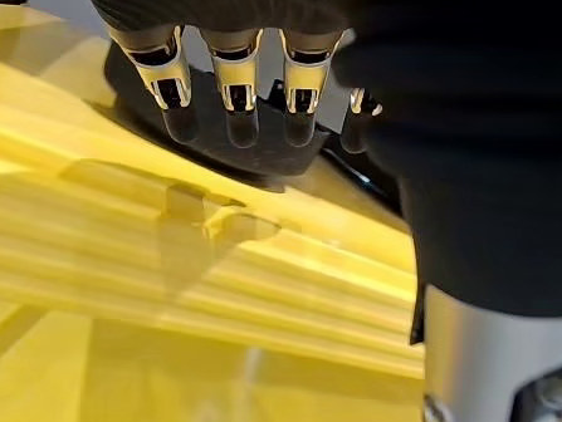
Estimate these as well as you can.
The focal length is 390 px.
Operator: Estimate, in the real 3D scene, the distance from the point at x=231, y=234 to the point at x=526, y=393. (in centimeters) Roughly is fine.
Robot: 10 cm
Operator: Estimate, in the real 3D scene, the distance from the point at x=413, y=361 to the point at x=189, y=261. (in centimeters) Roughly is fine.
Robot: 13 cm
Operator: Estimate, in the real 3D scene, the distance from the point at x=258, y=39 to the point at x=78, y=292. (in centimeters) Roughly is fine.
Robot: 12 cm
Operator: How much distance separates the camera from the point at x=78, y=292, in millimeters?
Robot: 126 mm
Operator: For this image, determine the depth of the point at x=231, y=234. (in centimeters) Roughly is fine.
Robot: 14 cm
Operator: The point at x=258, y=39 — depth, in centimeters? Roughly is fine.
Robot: 16 cm
